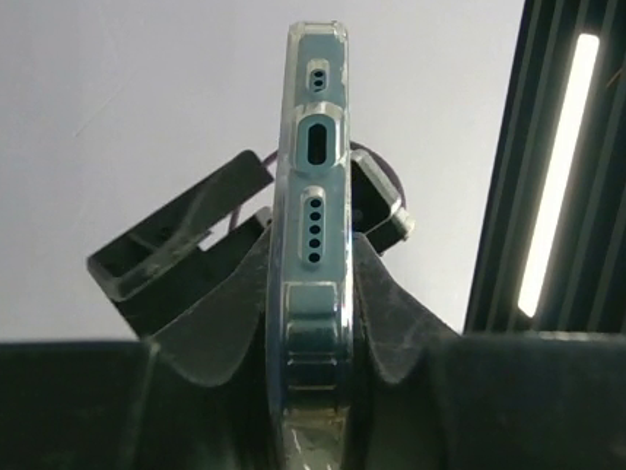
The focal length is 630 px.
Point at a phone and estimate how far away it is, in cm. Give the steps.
Location: (311, 224)
Edges: (270, 262), (350, 262)
Size in the image = 350 - 270 = 80 px
True size ≈ 1.2 cm
Distance = focal length * true size / size in the image = 630 * 1.2 / 80 = 9.4 cm
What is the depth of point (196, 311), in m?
0.09
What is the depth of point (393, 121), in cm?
91.2
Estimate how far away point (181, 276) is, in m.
0.31
